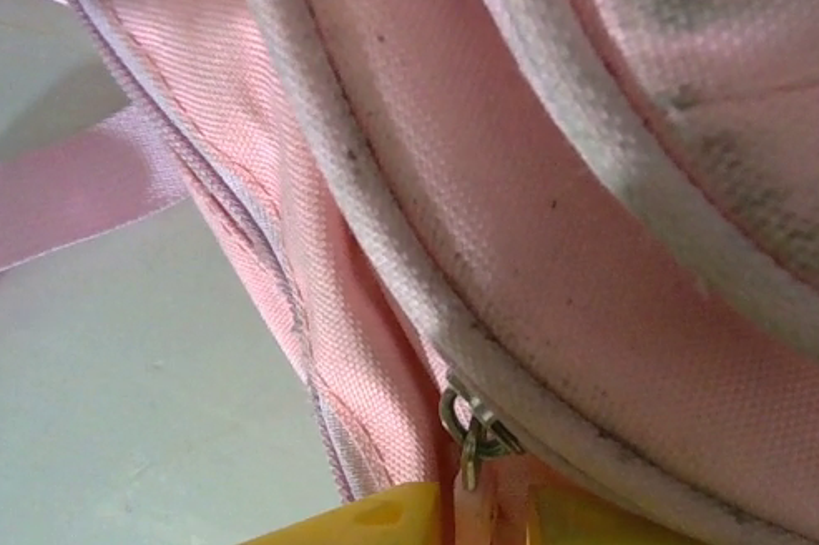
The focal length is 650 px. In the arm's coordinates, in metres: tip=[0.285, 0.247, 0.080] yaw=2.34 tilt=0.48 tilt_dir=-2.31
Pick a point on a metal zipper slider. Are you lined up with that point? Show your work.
Metal zipper slider: at (484, 441)
Going straight down, the gripper lands at: (487, 516)
Gap right in the image ≈ -0.001 m
Gap up in the image ≈ 0.013 m
Image right, in the arm's axes = (cos(yaw), sin(yaw)) = (cos(2.34), sin(2.34)) = (-0.696, 0.718)
Image up, in the arm's axes = (-sin(yaw), cos(yaw)) = (-0.718, -0.696)
Move = gap right × image right + gap up × image up = -0.001 × (-0.696, 0.718) + 0.013 × (-0.718, -0.696) = (-0.009, -0.010) m
New position = tip + move = (0.285, 0.247) + (-0.009, -0.010) = (0.276, 0.237) m
Length of the move = √((-0.009)² + (-0.010)²) = 0.013 m
Lined up (within 0.02 m)? 0.013 < 0.02, so yes
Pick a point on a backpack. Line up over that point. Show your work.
Backpack: at (602, 190)
Going straight down, the gripper lands at: (487, 516)
Gap right in the image ≈ 0.012 m
Gap up in the image ≈ 0.043 m
Image right, in the arm's axes = (cos(yaw), sin(yaw)) = (cos(2.34), sin(2.34)) = (-0.696, 0.718)
Image up, in the arm's axes = (-sin(yaw), cos(yaw)) = (-0.718, -0.696)
Move = gap right × image right + gap up × image up = 0.012 × (-0.696, 0.718) + 0.043 × (-0.718, -0.696) = (-0.039, -0.021) m
New position = tip + move = (0.285, 0.247) + (-0.039, -0.021) = (0.246, 0.226) m
Length of the move = √((-0.039)² + (-0.021)²) = 0.044 m
Lined up before moving (within 0.02 m)? 0.044 ≥ 0.02, so no
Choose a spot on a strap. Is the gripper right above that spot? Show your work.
Strap: at (37, 203)
Going straight down, the gripper lands at: (487, 516)
Gap right in the image ≈ -0.112 m
Gap up in the image ≈ 0.053 m
Image right, in the arm's axes = (cos(yaw), sin(yaw)) = (cos(2.34), sin(2.34)) = (-0.696, 0.718)
Image up, in the arm's axes = (-sin(yaw), cos(yaw)) = (-0.718, -0.696)
Move = gap right × image right + gap up × image up = -0.112 × (-0.696, 0.718) + 0.053 × (-0.718, -0.696) = (0.040, -0.117) m
New position = tip + move = (0.285, 0.247) + (0.040, -0.117) = (0.325, 0.130) m
Length of the move = √(0.040² + (-0.117)²) = 0.124 m
Lined up (within 0.02 m)? 0.124 ≥ 0.02, so no
